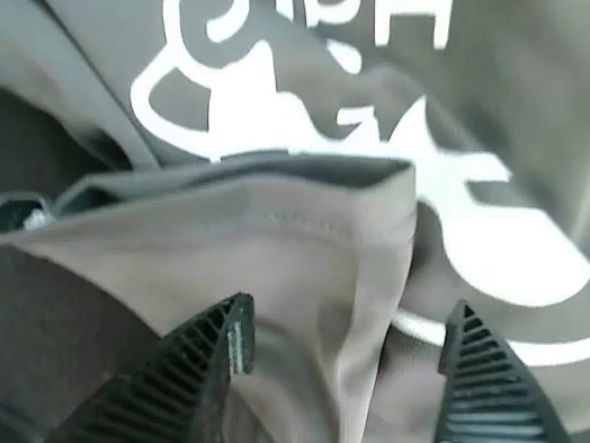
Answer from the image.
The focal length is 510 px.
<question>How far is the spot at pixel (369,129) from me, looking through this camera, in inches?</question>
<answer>5.3</answer>
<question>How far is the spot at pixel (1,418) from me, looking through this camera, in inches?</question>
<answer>9.1</answer>
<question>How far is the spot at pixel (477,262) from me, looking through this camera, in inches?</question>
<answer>5.4</answer>
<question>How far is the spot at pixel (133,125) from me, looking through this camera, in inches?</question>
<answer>5.0</answer>
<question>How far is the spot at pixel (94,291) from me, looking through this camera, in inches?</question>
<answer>7.7</answer>
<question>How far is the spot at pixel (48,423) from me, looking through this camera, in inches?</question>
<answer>9.5</answer>
